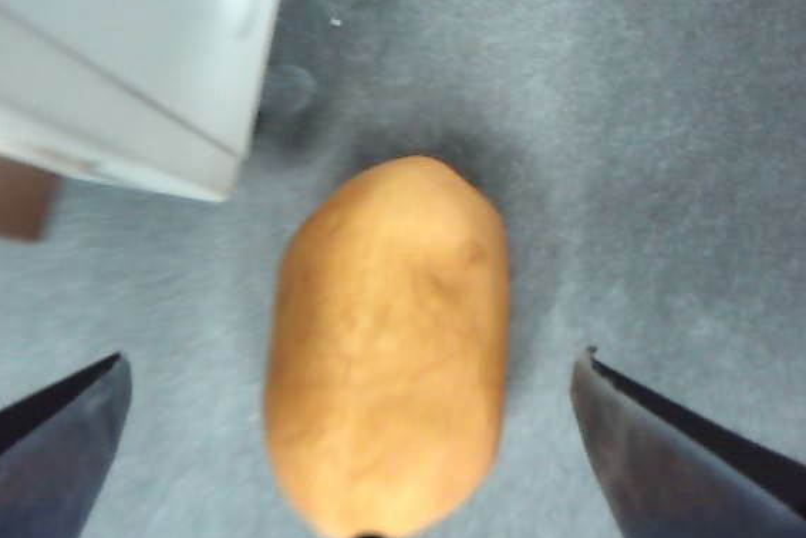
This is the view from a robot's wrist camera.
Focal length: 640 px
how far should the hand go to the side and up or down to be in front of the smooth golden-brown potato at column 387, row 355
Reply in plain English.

Just 0.2 inches right and 0.1 inches up.

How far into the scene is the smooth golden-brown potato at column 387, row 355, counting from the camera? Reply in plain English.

I'd estimate 5.3 inches.

